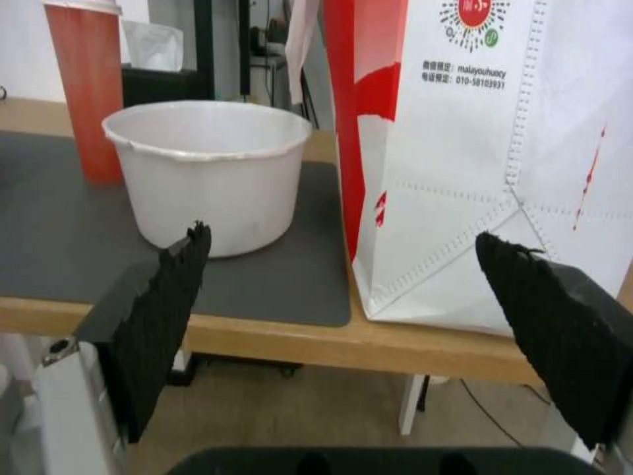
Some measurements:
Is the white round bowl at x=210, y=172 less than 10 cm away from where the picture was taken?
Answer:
no
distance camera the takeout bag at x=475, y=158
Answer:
24.0 cm
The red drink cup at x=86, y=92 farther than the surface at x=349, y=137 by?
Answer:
13.2 cm
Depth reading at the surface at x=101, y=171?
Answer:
46.0 cm
